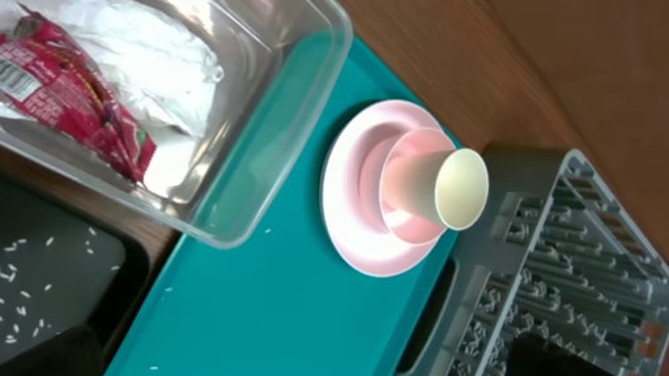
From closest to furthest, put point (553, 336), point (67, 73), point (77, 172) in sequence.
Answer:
1. point (67, 73)
2. point (77, 172)
3. point (553, 336)

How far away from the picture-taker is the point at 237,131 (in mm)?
357

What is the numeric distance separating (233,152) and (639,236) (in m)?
0.611

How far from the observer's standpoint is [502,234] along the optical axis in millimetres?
501

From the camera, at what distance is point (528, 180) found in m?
0.509

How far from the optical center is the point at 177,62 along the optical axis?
304 millimetres

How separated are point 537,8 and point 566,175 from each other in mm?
205

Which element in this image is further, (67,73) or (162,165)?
(162,165)

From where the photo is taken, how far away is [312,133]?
1.345 ft

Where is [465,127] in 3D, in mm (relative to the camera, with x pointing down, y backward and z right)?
(-76, -547, 164)

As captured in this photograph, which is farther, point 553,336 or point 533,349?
point 553,336

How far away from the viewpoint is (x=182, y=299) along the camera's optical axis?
351 millimetres

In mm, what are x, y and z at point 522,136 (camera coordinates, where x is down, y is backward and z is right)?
(-73, -618, 264)

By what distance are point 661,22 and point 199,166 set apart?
0.494 meters

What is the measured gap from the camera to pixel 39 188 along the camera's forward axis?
28.5 cm

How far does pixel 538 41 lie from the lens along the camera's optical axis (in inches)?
22.34

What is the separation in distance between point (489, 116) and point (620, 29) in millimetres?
162

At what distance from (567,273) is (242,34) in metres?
0.581

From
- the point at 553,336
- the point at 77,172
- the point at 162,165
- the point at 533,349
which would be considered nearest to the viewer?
the point at 533,349

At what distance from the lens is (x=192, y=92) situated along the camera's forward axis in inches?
12.52

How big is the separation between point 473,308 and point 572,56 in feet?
1.145

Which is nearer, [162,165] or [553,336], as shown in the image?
[162,165]

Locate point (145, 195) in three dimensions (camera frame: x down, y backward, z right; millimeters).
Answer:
(6, -321, -147)
